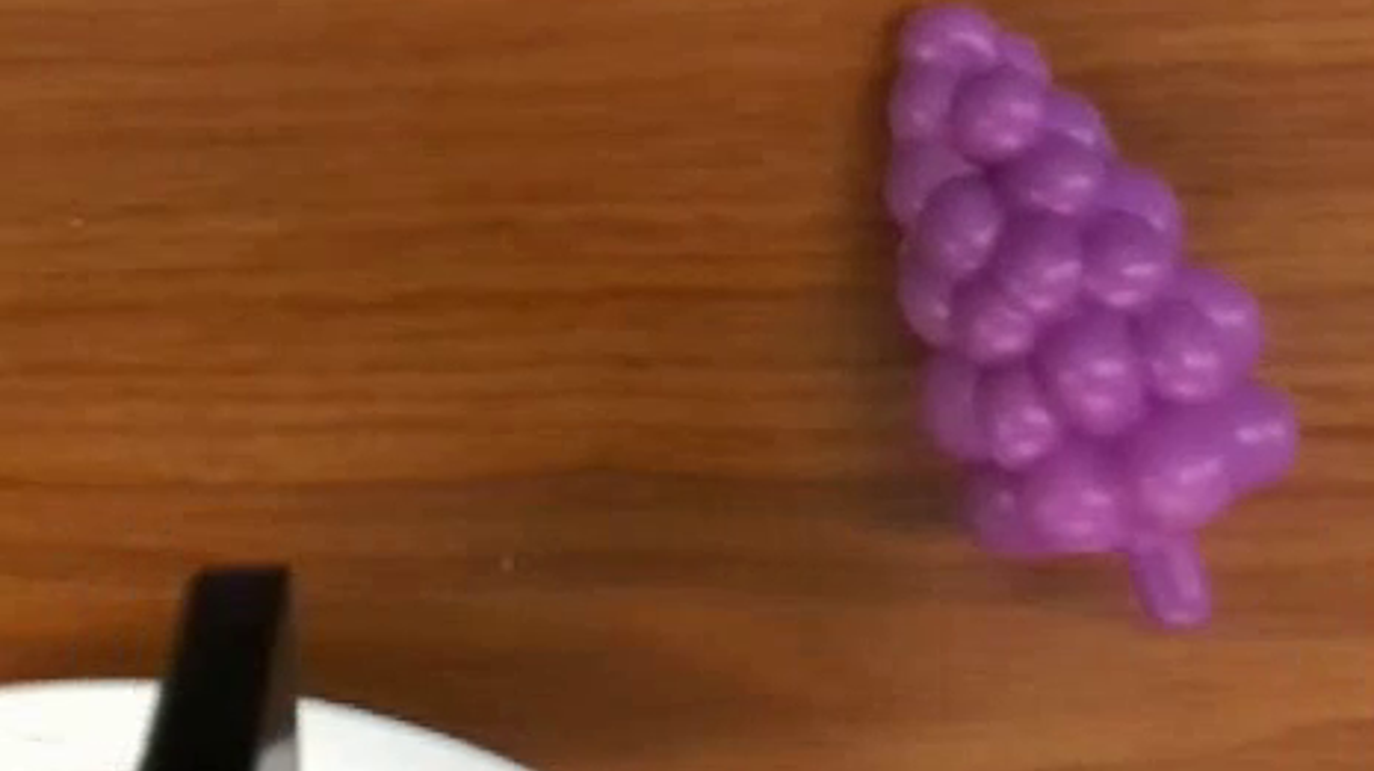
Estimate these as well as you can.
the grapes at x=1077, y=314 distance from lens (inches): 9.8
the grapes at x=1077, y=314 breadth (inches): 1.4
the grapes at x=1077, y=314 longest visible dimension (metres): 0.082
